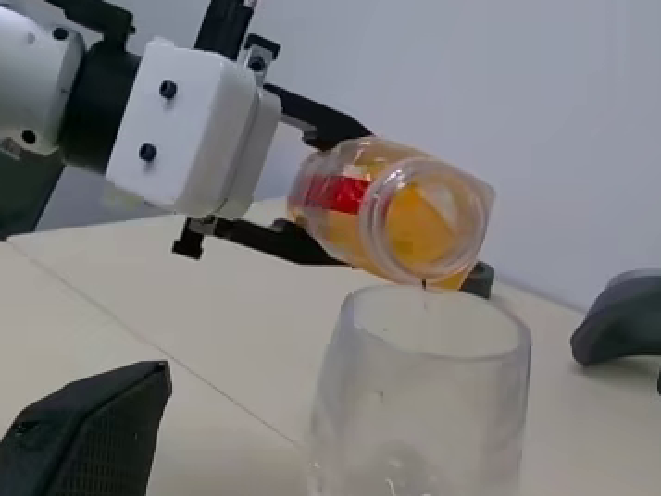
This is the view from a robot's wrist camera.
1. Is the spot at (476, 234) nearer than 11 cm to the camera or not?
no
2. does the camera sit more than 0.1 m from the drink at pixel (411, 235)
yes
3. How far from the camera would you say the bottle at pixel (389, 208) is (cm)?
roughly 23.3 cm
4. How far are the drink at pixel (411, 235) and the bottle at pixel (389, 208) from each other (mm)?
roughly 12 mm
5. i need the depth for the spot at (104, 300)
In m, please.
roughly 0.583 m
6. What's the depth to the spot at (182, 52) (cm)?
roughly 22.2 cm
